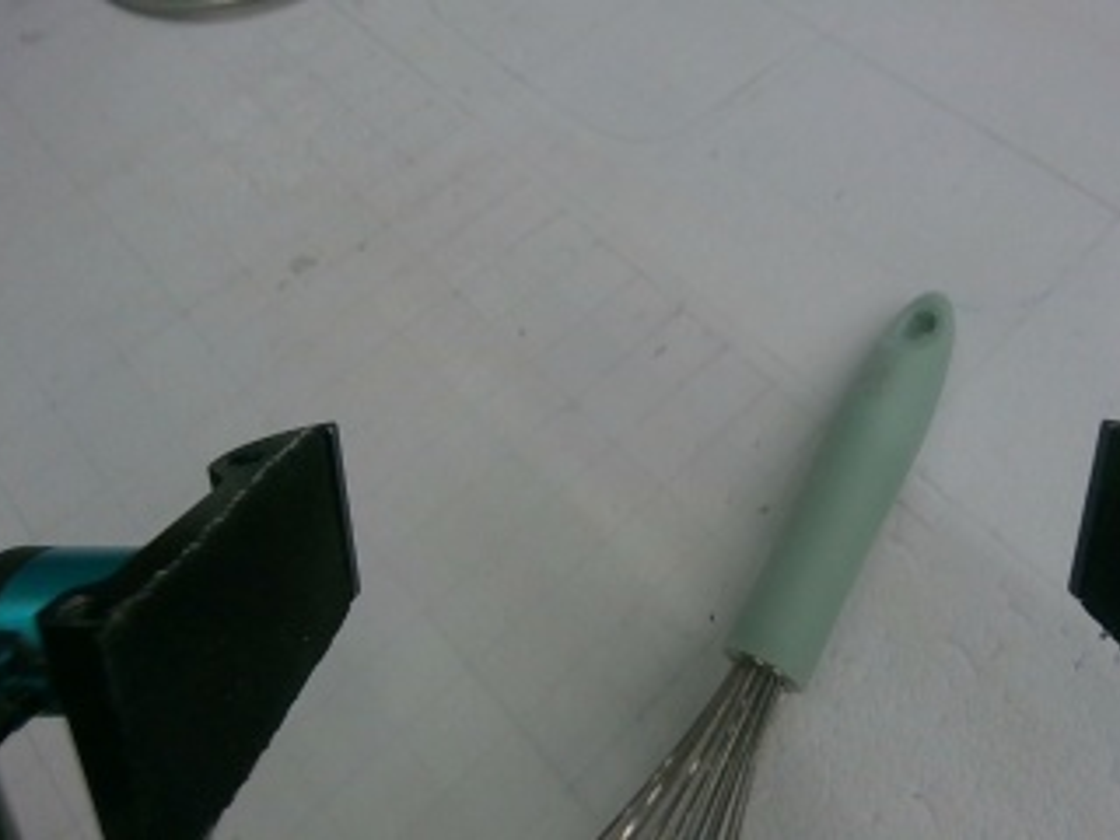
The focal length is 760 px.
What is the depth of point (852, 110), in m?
0.280
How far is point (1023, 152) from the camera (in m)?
0.267
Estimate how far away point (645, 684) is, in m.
0.194
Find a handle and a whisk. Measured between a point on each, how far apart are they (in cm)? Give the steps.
Handle: at (873, 435), depth ≈ 20.0 cm
Whisk: at (687, 803), depth ≈ 18.1 cm
Gap across the image ≈ 10.1 cm
Depth gap = 20.0 − 18.1 = 1.9 cm
Straight-line distance = √(gap across the image² + depth gap²) = √(10.1² + 1.9²) = 10.3 cm
